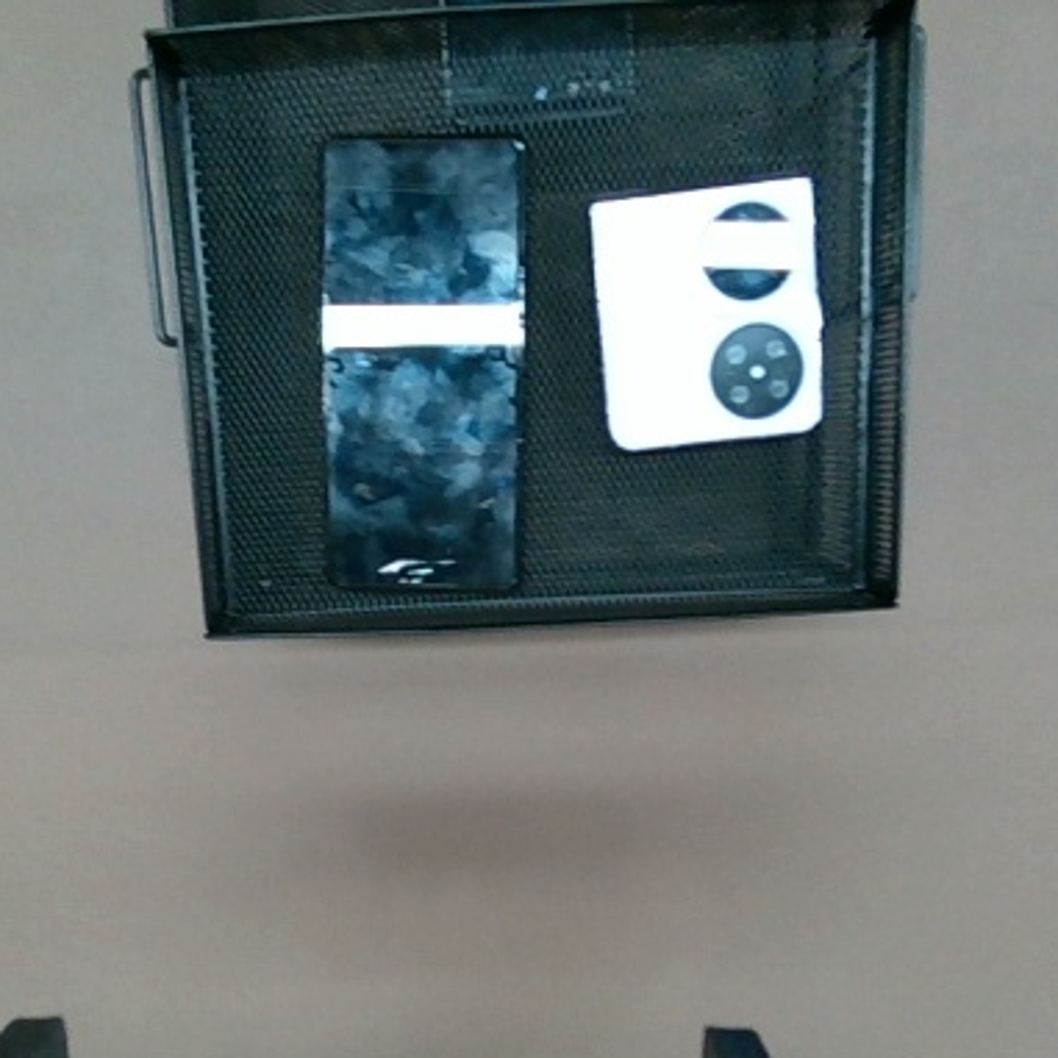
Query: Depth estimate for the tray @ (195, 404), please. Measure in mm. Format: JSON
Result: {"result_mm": 385}
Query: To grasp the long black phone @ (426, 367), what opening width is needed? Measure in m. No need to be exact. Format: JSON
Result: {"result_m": 0.07}
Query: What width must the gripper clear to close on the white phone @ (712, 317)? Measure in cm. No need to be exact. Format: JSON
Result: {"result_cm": 8}
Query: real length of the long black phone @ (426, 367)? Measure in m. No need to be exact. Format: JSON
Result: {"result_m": 0.15}
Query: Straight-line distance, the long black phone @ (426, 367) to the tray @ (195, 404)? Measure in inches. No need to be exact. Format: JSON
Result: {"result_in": 3}
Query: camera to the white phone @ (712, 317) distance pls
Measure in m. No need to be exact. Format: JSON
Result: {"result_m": 0.37}
